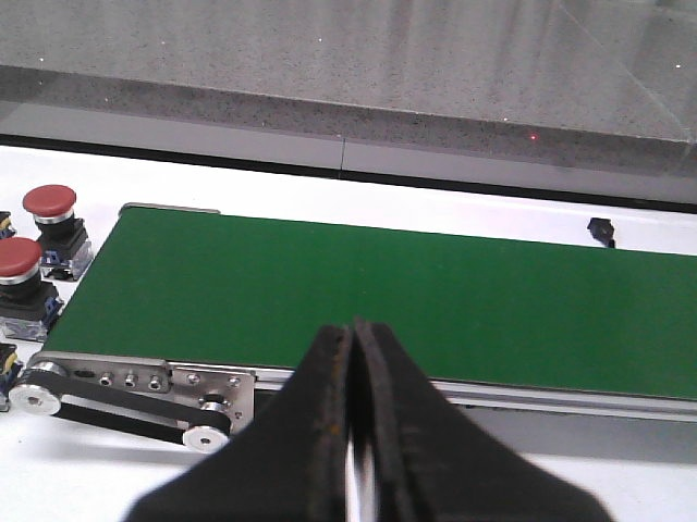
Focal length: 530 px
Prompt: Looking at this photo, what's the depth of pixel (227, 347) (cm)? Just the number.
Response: 33

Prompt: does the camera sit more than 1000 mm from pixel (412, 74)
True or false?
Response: False.

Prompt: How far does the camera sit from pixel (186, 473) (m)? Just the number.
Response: 0.06

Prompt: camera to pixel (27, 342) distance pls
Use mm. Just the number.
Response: 406

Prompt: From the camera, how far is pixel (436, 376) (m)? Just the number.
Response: 0.33

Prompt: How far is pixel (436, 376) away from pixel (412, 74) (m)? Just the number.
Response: 0.43

